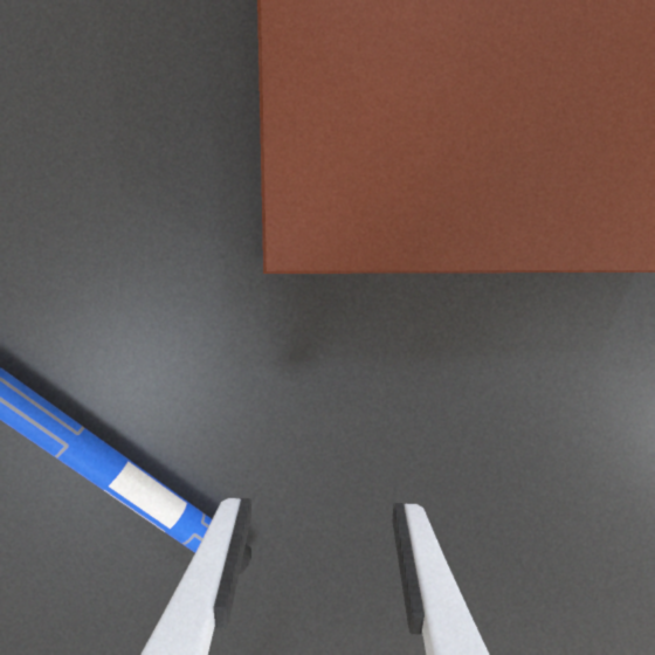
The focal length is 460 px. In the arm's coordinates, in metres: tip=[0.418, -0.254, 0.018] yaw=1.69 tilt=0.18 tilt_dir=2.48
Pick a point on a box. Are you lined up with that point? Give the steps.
Box: at (457, 136)
Where the gripper would land: (306, 416)
Gap right in the image ≈ 0.035 m
Gap up in the image ≈ 0.087 m
Image right, in the arm's axes = (cos(yaw), sin(yaw)) = (cos(1.69), sin(1.69)) = (-0.119, 0.993)
Image up, in the arm's axes = (-sin(yaw), cos(yaw)) = (-0.993, -0.119)
Move = gap right × image right + gap up × image up = 0.035 × (-0.119, 0.993) + 0.087 × (-0.993, -0.119) = (-0.091, 0.024) m
Goal = tip + move = (0.418, -0.254) + (-0.091, 0.024) = (0.327, -0.230) m
Length of the move = √((-0.091)² + 0.024²) = 0.094 m
Lined up (within 0.02 m)? 0.094 ≥ 0.02, so no
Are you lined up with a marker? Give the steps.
Marker: at (102, 464)
Where the gripper would land: (306, 416)
Gap right in the image ≈ -0.062 m
Gap up in the image ≈ -0.009 m
Image right, in the arm's axes = (cos(yaw), sin(yaw)) = (cos(1.69), sin(1.69)) = (-0.119, 0.993)
Image up, in the arm's axes = (-sin(yaw), cos(yaw)) = (-0.993, -0.119)
Move = gap right × image right + gap up × image up = -0.062 × (-0.119, 0.993) + (-0.009) × (-0.993, -0.119) = (0.016, -0.060) m
Goal = tip + move = (0.418, -0.254) + (0.016, -0.060) = (0.434, -0.314) m
Length of the move = √(0.016² + (-0.060)²) = 0.062 m
Lined up (within 0.02 m)? 0.062 ≥ 0.02, so no
